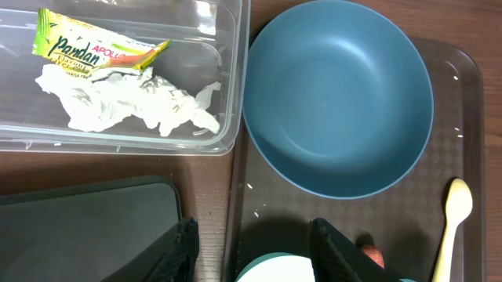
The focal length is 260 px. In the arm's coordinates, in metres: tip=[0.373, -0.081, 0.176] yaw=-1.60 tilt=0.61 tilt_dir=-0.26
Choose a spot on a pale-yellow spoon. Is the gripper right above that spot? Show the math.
Pale-yellow spoon: at (459, 200)
Going straight down, the gripper lands at: (224, 194)
Offset right in the image ≈ 0.279 m
Offset up in the image ≈ -0.006 m
Image right, in the arm's axes = (cos(yaw), sin(yaw)) = (cos(-1.60), sin(-1.60)) = (-0.029, -1.000)
Image up, in the arm's axes = (-sin(yaw), cos(yaw)) = (1.000, -0.029)
Move = offset right · image right + offset up · image up = 0.279 · (-0.029, -1.000) + (-0.006) · (1.000, -0.029) = (-0.014, -0.279) m
Target = tip + move = (0.373, -0.081) + (-0.014, -0.279) = (0.359, -0.360) m
Distance to move = √((-0.014)² + (-0.279)²) = 0.279 m
Lined up (within 0.02 m)? 0.279 ≥ 0.02, so no
